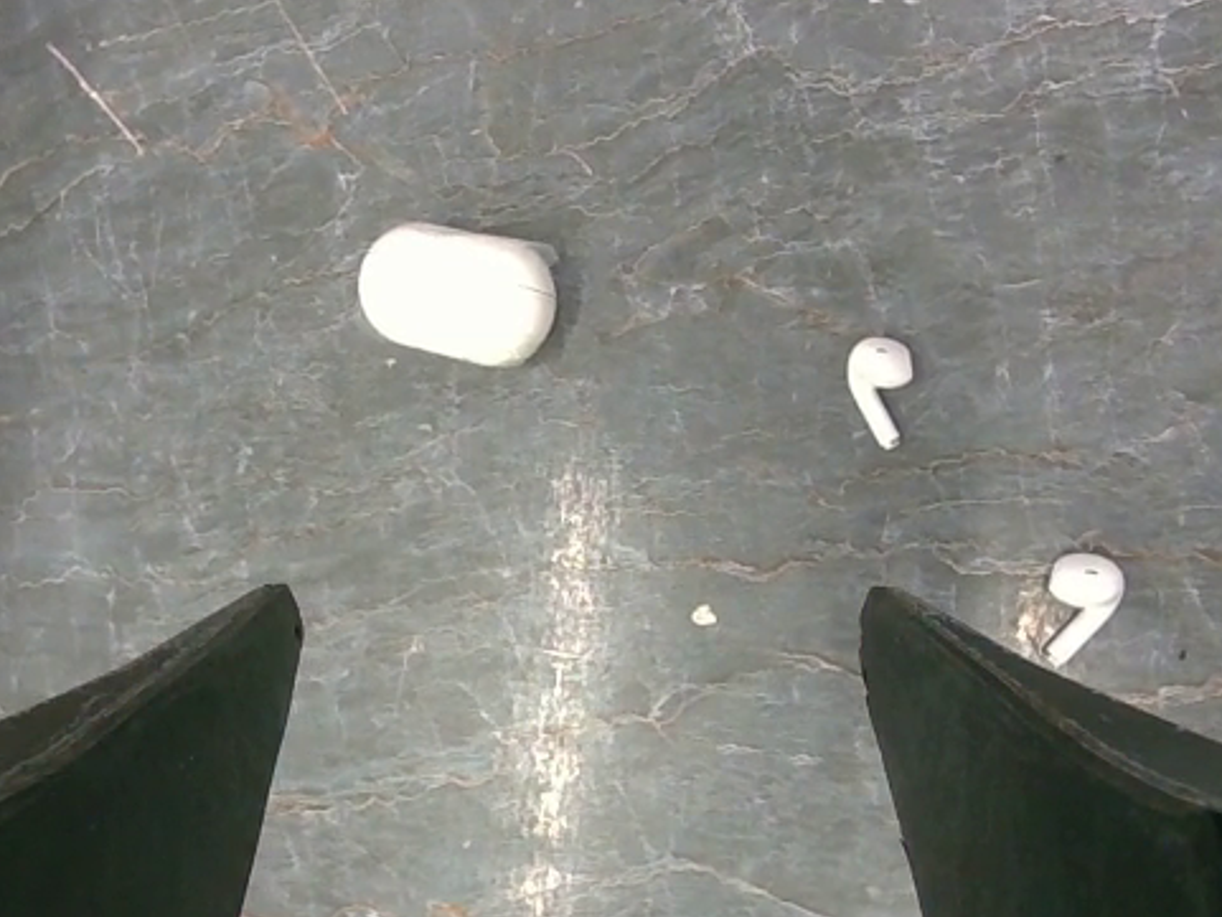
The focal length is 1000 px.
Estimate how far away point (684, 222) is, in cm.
31.2
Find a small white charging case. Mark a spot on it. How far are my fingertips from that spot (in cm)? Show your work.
Where the fingertips would meet: at (577, 611), depth ≈ 14.9 cm
Small white charging case: at (450, 293), depth ≈ 31.0 cm
Ahead = object depth - fingertip depth = 31.0 - 14.9 = 16.1 cm
Right of the fingertips ≈ -4.1 cm
Down from the fingertips ≈ -7.6 cm
Straight-line distance = sqrt(ahead^2 + right^2 + down^2) = sqrt(16.1^2 + (-4.1)^2 + (-7.6)^2) = 18.3 cm
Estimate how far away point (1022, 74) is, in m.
0.284
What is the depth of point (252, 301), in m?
0.359
